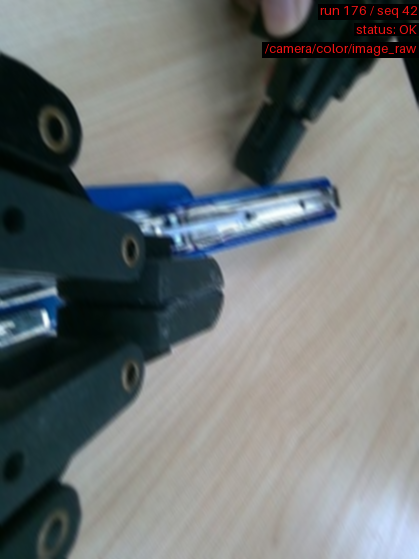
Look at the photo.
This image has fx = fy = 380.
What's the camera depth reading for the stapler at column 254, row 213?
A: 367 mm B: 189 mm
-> B
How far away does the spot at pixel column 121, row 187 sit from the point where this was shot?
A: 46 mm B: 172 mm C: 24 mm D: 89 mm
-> B
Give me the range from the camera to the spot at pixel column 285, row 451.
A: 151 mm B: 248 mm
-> B
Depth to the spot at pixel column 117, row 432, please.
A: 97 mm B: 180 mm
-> B
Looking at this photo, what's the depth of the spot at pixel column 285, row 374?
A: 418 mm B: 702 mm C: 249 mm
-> C
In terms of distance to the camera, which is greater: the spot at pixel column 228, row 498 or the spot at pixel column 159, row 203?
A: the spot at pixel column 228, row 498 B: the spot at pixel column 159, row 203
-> A
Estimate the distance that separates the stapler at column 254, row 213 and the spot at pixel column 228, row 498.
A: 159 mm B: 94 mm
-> A
